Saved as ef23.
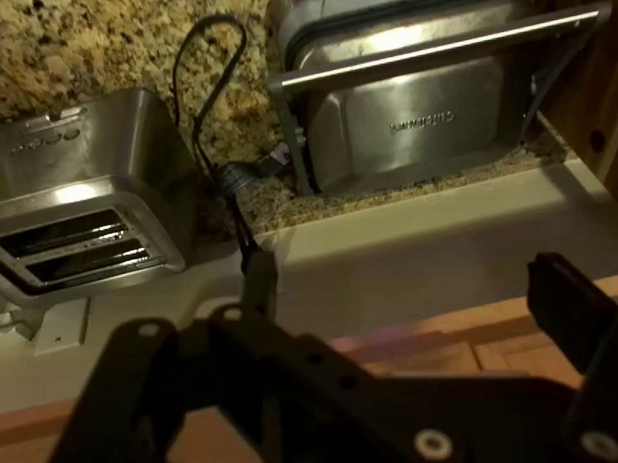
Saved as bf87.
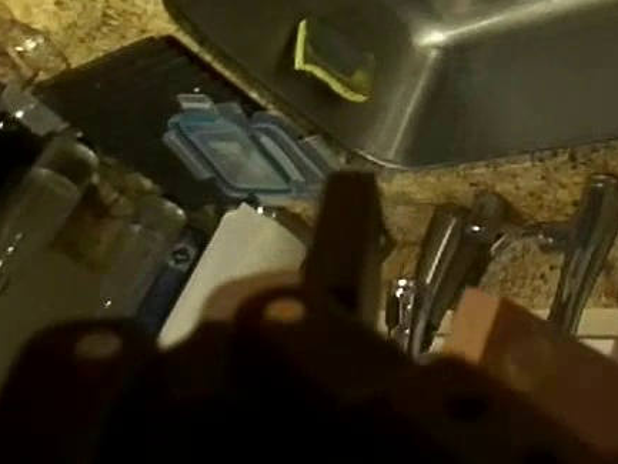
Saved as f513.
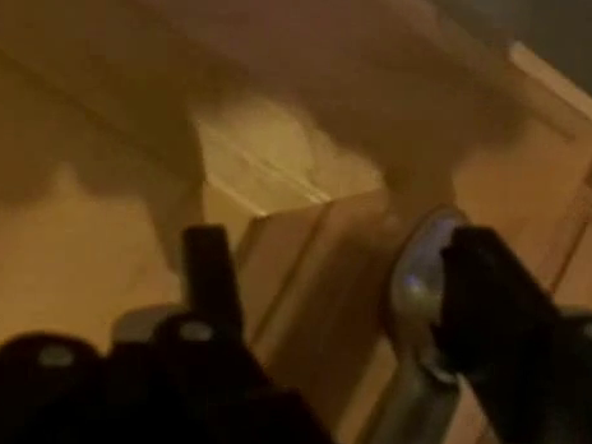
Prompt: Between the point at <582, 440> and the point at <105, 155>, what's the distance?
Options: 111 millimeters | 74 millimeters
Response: 111 millimeters

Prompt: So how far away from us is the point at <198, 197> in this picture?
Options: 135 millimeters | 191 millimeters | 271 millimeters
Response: 191 millimeters

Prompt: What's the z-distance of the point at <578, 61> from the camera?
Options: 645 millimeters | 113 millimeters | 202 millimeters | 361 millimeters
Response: 645 millimeters

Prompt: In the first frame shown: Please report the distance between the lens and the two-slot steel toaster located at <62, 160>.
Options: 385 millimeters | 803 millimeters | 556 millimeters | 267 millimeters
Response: 556 millimeters

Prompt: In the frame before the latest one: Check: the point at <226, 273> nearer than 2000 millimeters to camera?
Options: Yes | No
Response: Yes

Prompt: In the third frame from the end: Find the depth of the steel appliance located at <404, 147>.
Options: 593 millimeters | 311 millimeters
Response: 593 millimeters

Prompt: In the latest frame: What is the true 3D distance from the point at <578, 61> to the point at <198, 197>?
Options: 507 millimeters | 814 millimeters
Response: 507 millimeters

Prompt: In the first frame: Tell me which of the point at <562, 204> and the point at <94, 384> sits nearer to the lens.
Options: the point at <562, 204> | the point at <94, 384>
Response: the point at <94, 384>

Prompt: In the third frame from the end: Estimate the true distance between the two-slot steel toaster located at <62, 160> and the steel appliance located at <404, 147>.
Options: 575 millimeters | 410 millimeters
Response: 410 millimeters

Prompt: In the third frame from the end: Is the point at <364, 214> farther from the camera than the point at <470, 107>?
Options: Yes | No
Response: Yes

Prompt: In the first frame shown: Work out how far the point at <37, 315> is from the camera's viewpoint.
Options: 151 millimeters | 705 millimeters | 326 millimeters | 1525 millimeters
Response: 705 millimeters

